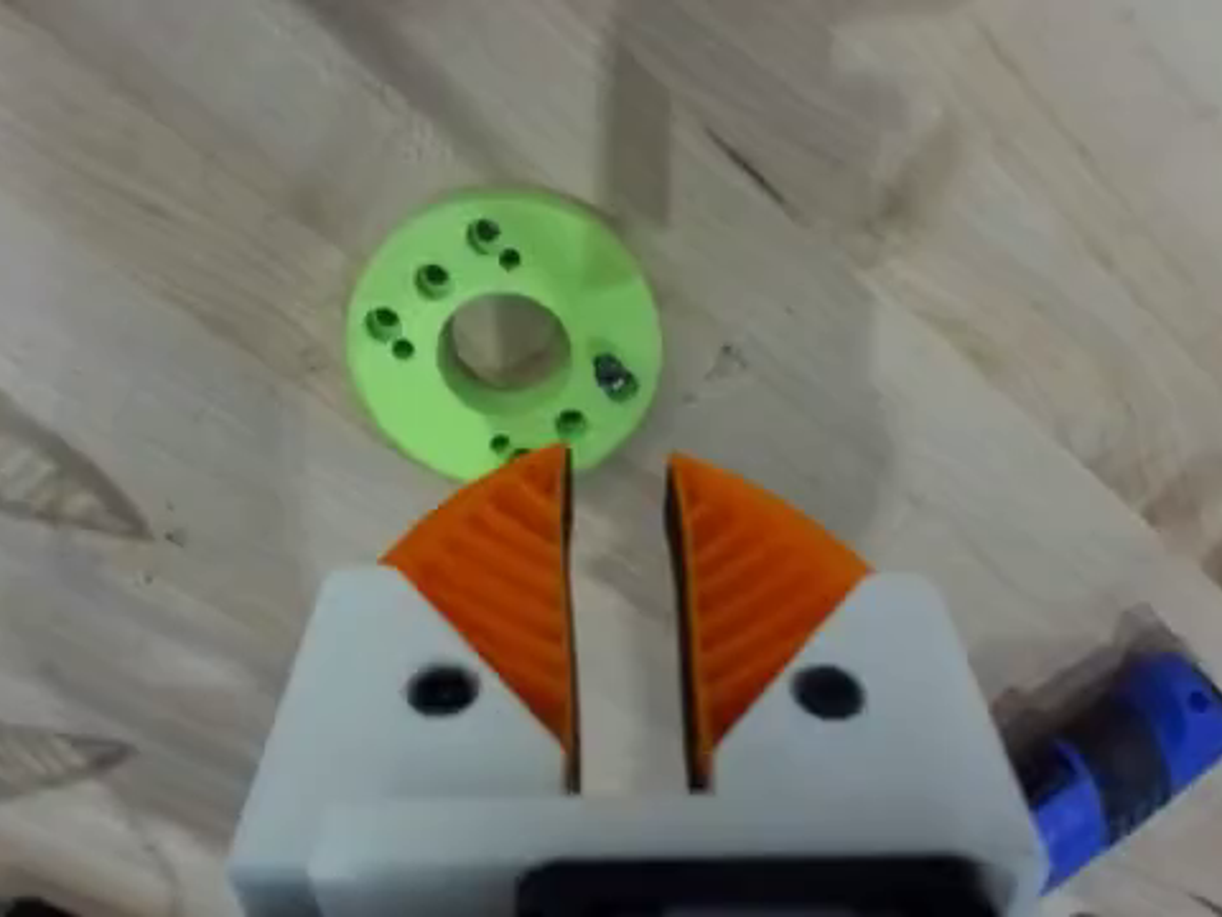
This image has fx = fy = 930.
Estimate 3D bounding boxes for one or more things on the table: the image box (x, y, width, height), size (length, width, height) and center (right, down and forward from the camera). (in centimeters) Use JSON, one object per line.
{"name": "green object", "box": [346, 188, 316, 291], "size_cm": [8.7, 8.0, 2.0], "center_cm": [-3.0, -3.7, 26.8]}

